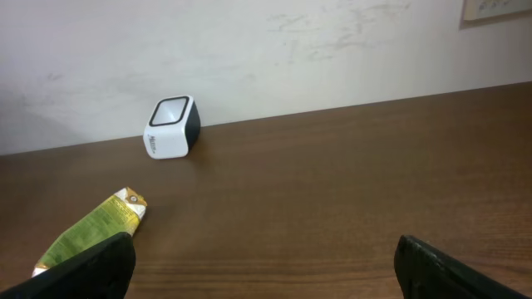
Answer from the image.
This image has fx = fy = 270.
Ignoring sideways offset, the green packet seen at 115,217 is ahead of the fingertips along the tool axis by 7.9 inches.
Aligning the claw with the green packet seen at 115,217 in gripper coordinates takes 7.5 inches to the left and 5.9 inches down.
